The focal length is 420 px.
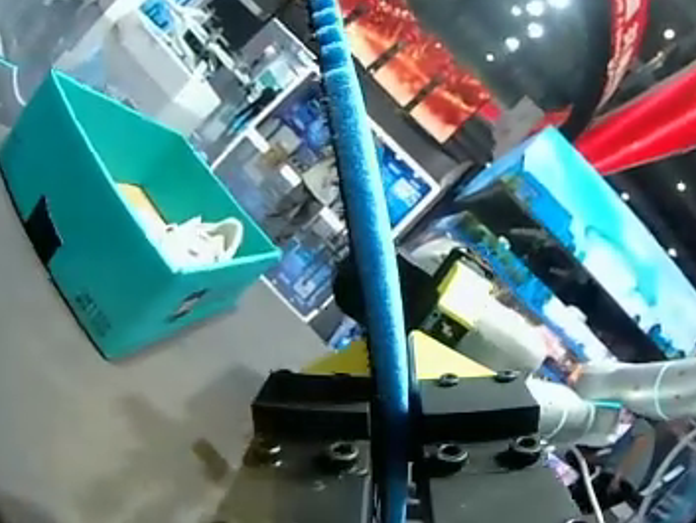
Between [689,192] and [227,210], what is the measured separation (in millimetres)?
6338

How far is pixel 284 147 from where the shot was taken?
19.381 feet

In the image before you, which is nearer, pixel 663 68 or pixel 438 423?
pixel 438 423

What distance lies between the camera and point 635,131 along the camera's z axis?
386.9 cm

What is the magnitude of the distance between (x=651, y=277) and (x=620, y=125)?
271.8 cm

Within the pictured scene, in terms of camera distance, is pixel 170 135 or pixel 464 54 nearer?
pixel 170 135

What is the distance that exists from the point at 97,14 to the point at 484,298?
5.707 meters

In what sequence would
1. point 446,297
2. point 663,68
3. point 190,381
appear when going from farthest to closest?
1. point 663,68
2. point 190,381
3. point 446,297

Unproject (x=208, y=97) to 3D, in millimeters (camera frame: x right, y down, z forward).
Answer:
(-1921, -2055, 5014)

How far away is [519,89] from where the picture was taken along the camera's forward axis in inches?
235.75

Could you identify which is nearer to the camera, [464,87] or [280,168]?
[280,168]

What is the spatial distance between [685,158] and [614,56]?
1.809m

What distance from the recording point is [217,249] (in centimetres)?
56.8

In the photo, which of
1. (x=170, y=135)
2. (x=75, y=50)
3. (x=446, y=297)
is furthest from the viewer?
(x=75, y=50)

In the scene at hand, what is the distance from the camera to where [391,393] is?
8.3cm

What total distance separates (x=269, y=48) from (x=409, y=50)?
2340 millimetres

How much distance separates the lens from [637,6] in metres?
3.252

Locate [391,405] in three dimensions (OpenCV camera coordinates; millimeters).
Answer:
(8, 31, 84)

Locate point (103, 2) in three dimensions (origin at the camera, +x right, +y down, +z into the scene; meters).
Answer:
(-3.344, -3.018, 3.935)

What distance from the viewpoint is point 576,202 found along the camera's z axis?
2.416m

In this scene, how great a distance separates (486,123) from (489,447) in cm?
692.3

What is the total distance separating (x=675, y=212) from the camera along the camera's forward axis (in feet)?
16.310

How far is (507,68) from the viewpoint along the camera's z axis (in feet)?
19.213
